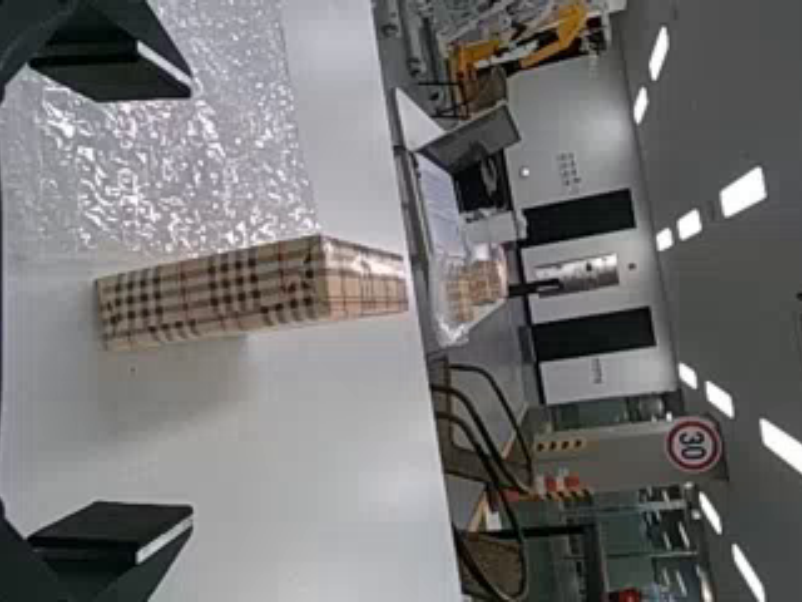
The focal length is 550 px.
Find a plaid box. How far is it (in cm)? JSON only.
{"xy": [219, 297], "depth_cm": 21.6}
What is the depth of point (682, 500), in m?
9.398
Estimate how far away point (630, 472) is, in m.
7.787
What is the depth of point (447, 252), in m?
1.348
